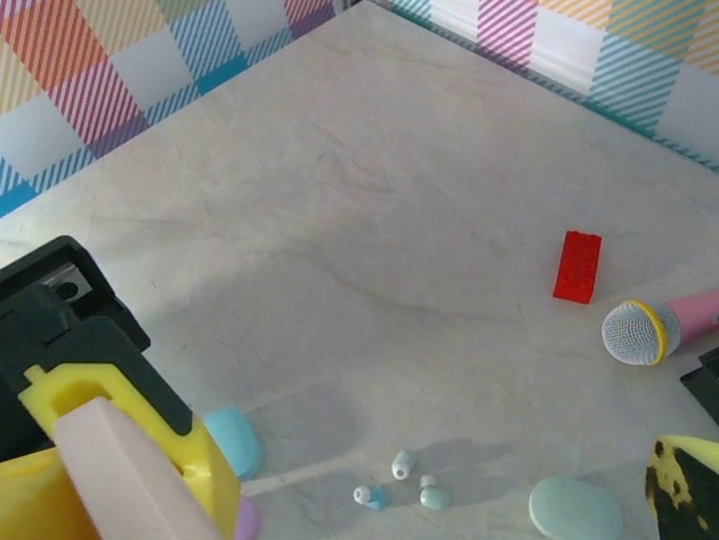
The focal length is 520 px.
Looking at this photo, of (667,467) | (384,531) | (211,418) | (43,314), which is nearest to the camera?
(667,467)

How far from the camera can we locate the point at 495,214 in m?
0.529

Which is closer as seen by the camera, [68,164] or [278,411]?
[278,411]

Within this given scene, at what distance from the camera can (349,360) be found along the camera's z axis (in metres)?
0.464

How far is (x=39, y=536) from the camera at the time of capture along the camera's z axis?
7.4 centimetres

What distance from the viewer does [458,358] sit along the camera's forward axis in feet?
1.472

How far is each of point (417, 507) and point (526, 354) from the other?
154 mm

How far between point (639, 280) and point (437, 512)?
0.887 ft

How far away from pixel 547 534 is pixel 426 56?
580 mm

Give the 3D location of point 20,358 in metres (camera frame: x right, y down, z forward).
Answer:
(-0.080, 0.021, 0.125)

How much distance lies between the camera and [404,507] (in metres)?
0.390

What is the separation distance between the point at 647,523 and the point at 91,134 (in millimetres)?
757

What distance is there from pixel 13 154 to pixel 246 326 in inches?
16.34

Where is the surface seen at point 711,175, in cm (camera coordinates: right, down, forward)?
(35.7, -9.6, 51.6)

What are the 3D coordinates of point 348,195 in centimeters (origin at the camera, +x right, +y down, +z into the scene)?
(-1.2, -8.2, 57.4)

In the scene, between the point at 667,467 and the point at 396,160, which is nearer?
the point at 667,467

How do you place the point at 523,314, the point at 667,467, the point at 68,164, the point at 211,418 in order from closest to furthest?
the point at 667,467
the point at 211,418
the point at 523,314
the point at 68,164

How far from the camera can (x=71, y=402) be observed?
0.124 m

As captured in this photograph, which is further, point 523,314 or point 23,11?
point 23,11

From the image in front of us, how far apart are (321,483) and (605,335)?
0.255m

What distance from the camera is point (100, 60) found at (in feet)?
2.179

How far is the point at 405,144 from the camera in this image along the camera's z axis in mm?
606

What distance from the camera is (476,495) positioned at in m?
0.386
